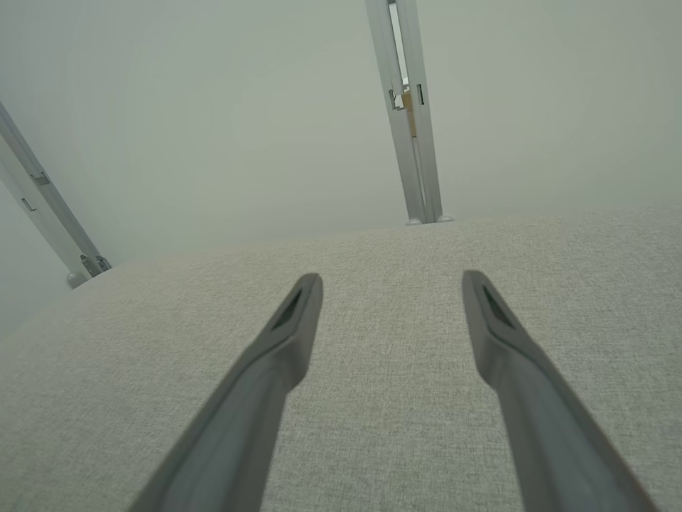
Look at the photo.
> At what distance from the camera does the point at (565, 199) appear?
approx. 63.3 centimetres
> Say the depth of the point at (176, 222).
approx. 98.6 centimetres
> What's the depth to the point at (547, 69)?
approx. 54.0 centimetres
